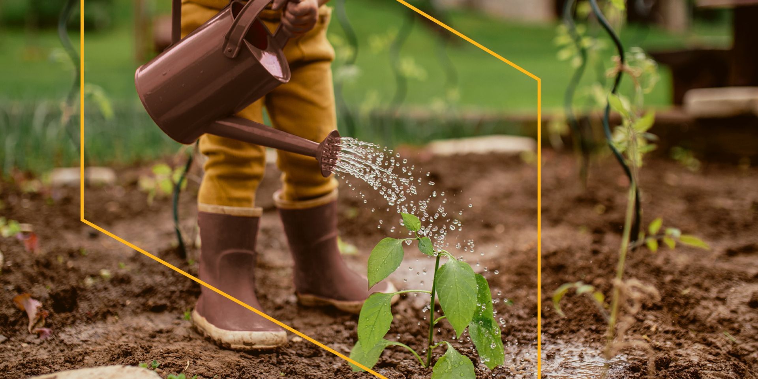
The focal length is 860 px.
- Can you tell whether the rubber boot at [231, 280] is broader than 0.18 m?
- no
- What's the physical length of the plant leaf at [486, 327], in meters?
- approx. 0.12 m
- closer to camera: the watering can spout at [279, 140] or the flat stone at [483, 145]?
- the watering can spout
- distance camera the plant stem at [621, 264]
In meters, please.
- approx. 1.17 m
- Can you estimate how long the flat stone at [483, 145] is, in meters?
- approx. 0.32 m
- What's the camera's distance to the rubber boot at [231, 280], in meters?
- approx. 1.27 m
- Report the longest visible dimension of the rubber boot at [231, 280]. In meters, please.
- approx. 0.21 m
